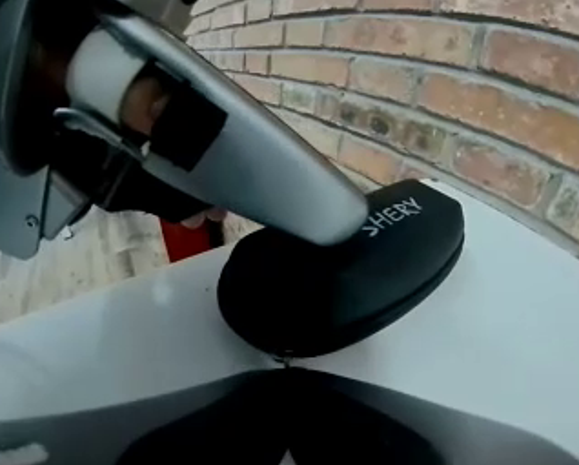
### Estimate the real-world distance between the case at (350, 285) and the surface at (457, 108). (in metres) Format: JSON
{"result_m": 0.280}

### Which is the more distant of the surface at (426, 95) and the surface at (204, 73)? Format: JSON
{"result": "surface at (426, 95)"}

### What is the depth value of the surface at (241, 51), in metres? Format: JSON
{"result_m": 0.612}

